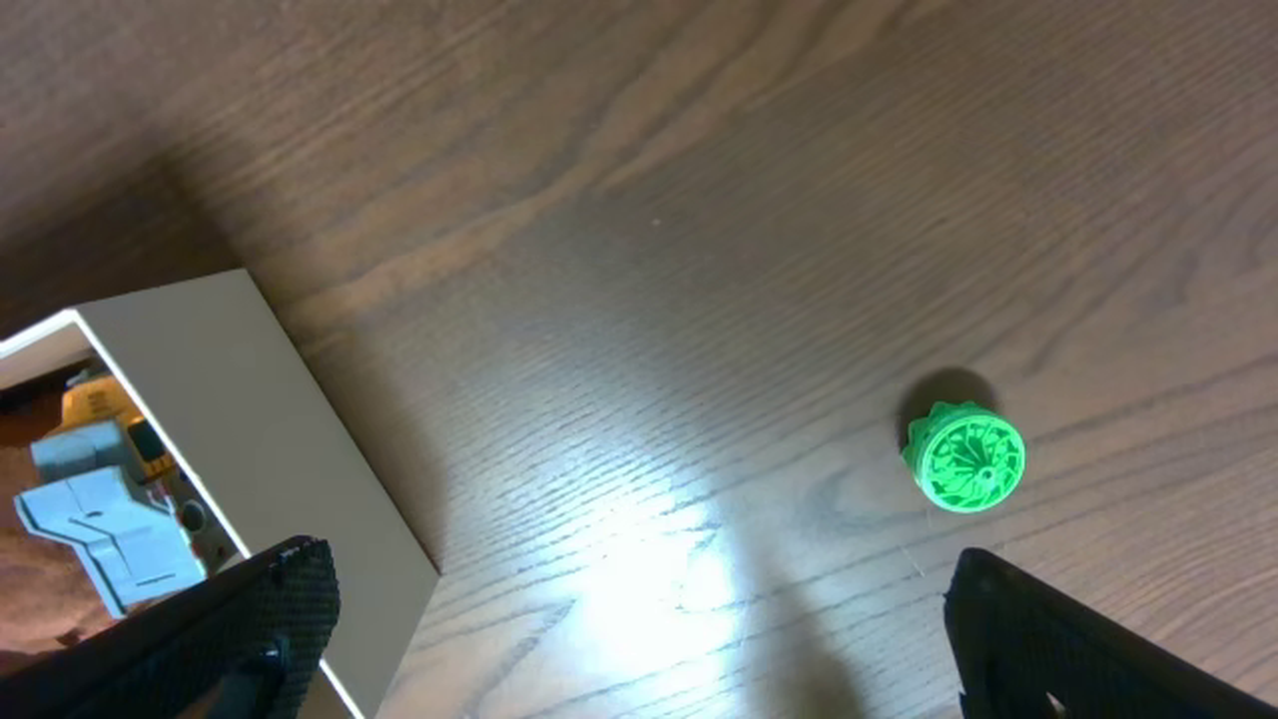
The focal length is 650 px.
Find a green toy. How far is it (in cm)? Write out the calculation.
Location: (965, 450)
Endpoints: (931, 409), (999, 501)
Size in pixels = sqrt((999 - 931)^2 + (501 - 409)^2) = 114 px
True size ≈ 5.4 cm
Distance = focal length * true size / size in pixels = 650 * 5.4 / 114 = 30.8 cm
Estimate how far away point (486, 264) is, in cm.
30.8
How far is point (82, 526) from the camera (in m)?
0.255
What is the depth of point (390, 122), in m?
0.292
